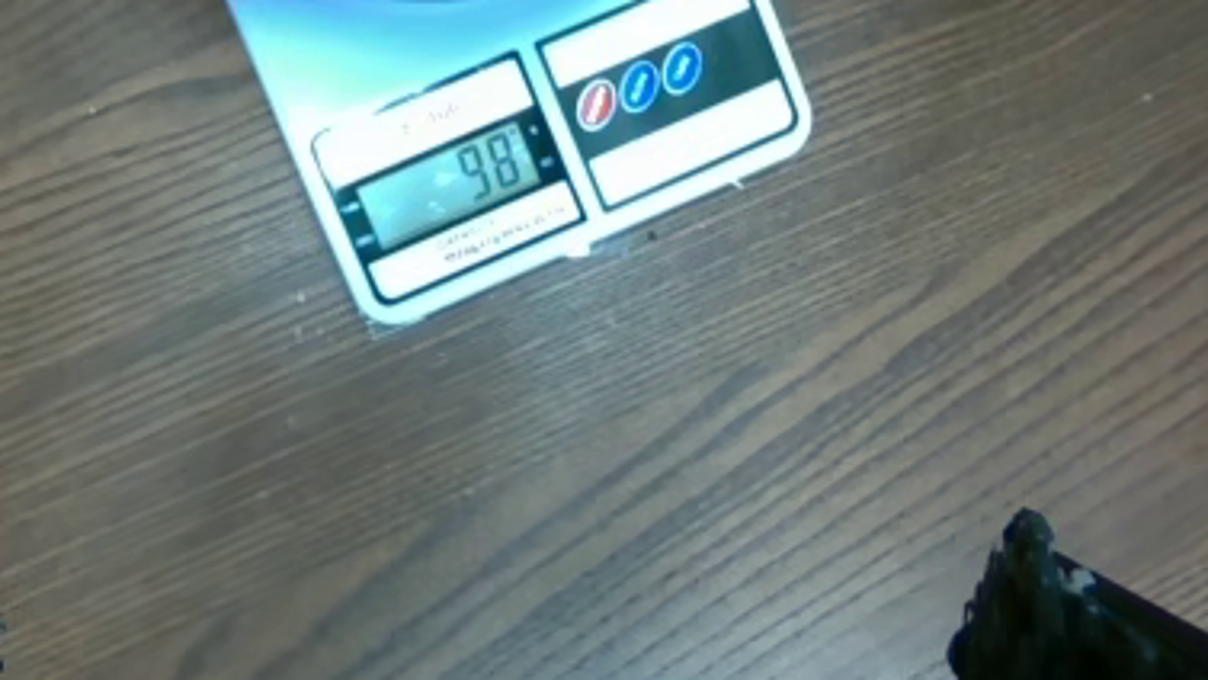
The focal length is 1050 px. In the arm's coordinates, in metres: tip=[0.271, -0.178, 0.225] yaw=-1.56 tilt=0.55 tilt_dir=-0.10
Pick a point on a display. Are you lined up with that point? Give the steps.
Display: at (446, 178)
Going straight down, the gripper lands at: (443, 397)
Offset right in the image ≈ 0.000 m
Offset up in the image ≈ 0.067 m
Image right, in the arm's axes = (cos(yaw), sin(yaw)) = (cos(-1.56), sin(-1.56)) = (0.011, -1.000)
Image up, in the arm's axes = (-sin(yaw), cos(yaw)) = (1.000, 0.011)
Move = offset right × image right + offset up × image up = 0.000 × (0.011, -1.000) + 0.067 × (1.000, 0.011) = (0.067, 0.001) m
New position = tip + move = (0.271, -0.178) + (0.067, 0.001) = (0.338, -0.177) m
Distance to move = √(0.067² + 0.001²) = 0.067 m
Lined up (within 0.02 m)? 0.067 ≥ 0.02, so no
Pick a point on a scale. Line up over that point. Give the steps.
Scale: at (735, 97)
Going straight down, the gripper lands at: (443, 397)
Offset right in the image ≈ 0.089 m
Offset up in the image ≈ 0.093 m
Image right, in the arm's axes = (cos(yaw), sin(yaw)) = (cos(-1.56), sin(-1.56)) = (0.011, -1.000)
Image up, in the arm's axes = (-sin(yaw), cos(yaw)) = (1.000, 0.011)
Move = offset right × image right + offset up × image up = 0.089 × (0.011, -1.000) + 0.093 × (1.000, 0.011) = (0.094, -0.088) m
New position = tip + move = (0.271, -0.178) + (0.094, -0.088) = (0.365, -0.266) m
Distance to move = √(0.094² + (-0.088)²) = 0.129 m
Lined up already (within 0.02 m)? 0.129 ≥ 0.02, so no
